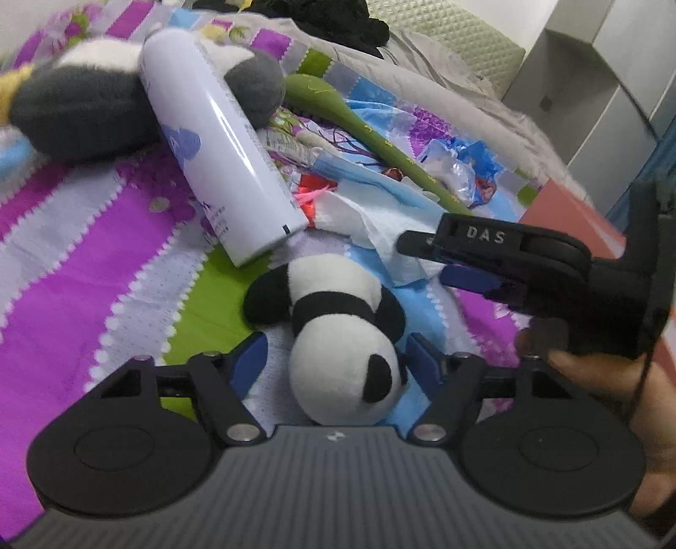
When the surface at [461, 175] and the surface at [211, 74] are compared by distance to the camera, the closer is the surface at [211, 74].
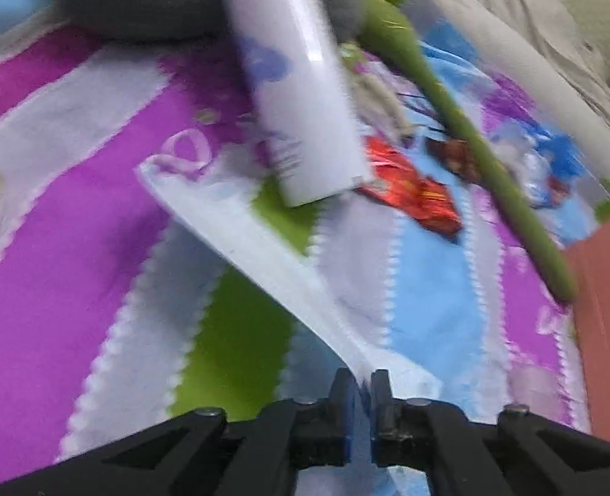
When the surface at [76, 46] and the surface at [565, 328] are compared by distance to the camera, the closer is the surface at [76, 46].
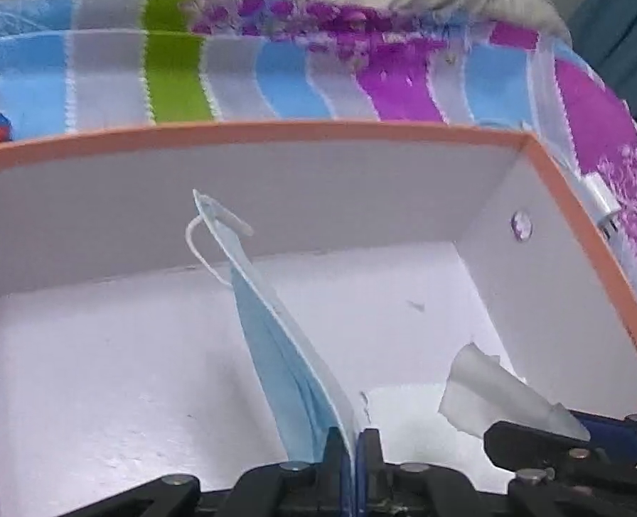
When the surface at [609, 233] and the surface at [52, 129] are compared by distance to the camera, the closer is the surface at [52, 129].
